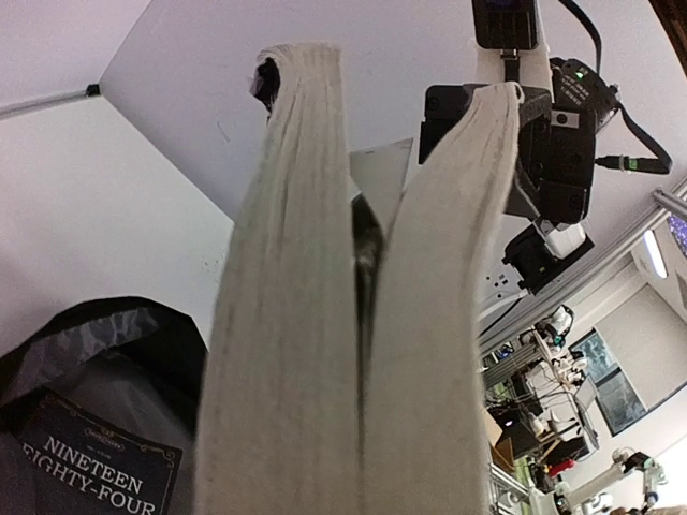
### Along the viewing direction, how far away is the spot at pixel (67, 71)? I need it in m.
Somewhere near 0.495 m.

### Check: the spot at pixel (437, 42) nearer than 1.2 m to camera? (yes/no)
yes

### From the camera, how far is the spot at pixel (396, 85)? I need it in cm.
The camera is 59.1 cm from the spot at pixel (396, 85).

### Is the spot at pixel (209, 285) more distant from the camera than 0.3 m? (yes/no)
yes

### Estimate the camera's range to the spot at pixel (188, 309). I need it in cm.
The camera is 47.8 cm from the spot at pixel (188, 309).

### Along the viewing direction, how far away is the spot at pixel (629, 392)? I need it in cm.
340.6 cm or so.

